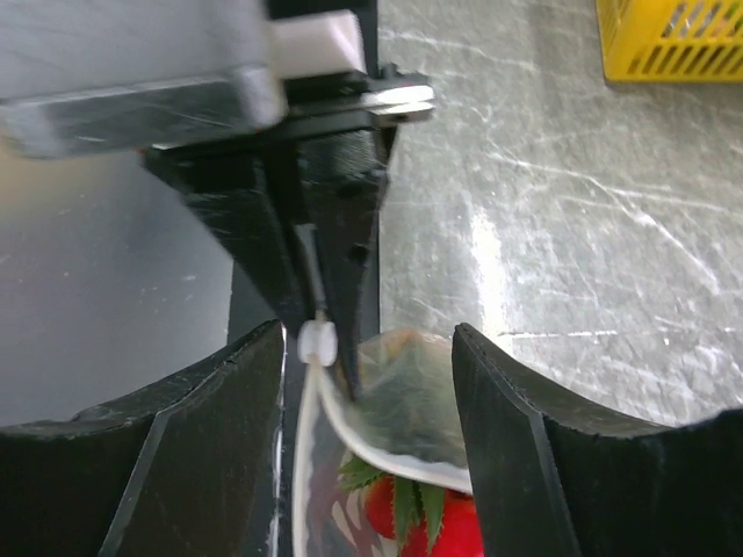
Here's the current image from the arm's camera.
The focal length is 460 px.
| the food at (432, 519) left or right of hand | Right. |
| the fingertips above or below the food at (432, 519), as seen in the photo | Above. |
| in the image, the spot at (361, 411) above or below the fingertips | Below. |
